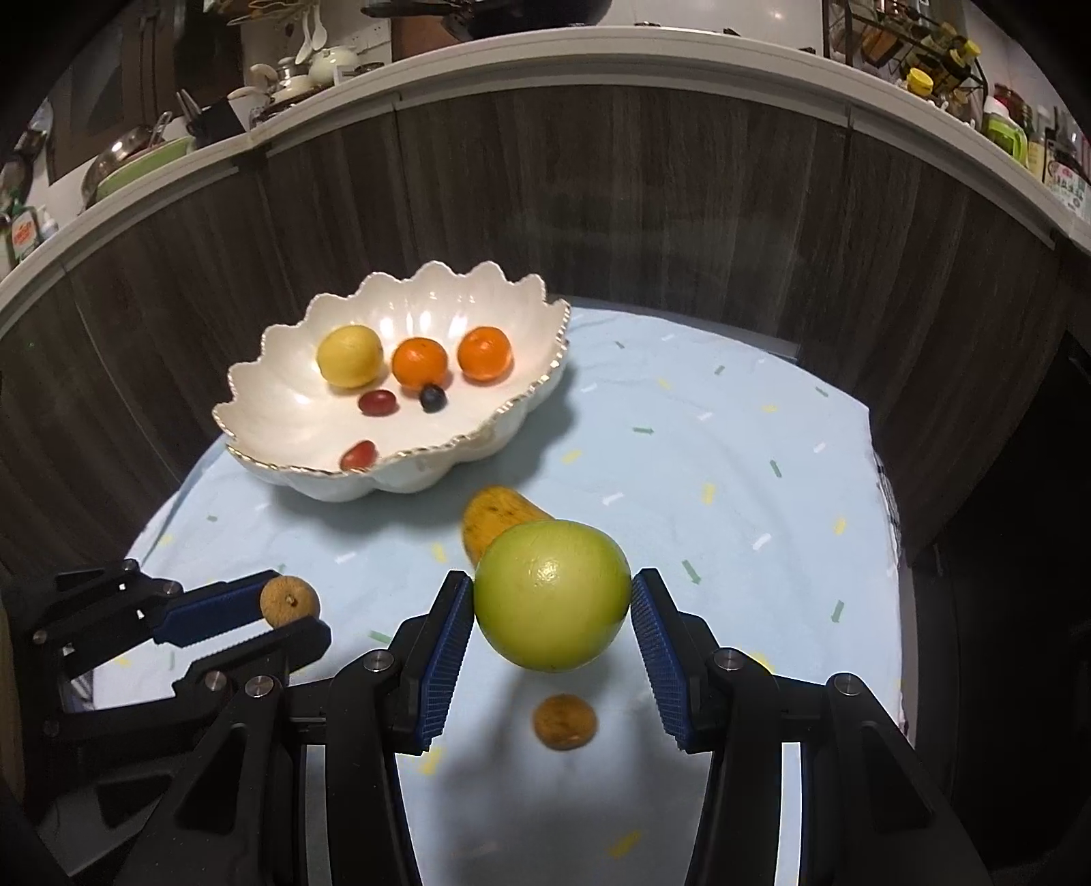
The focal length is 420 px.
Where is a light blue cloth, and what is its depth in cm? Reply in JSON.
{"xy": [729, 471], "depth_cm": 26.8}
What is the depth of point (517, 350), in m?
0.341
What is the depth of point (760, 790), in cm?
4.3
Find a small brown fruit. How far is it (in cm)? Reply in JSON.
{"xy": [290, 598], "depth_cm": 11.6}
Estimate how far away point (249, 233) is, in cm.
56.8
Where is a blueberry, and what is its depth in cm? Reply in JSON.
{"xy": [434, 398], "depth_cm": 30.7}
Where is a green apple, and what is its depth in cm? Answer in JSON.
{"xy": [551, 583], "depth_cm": 10.5}
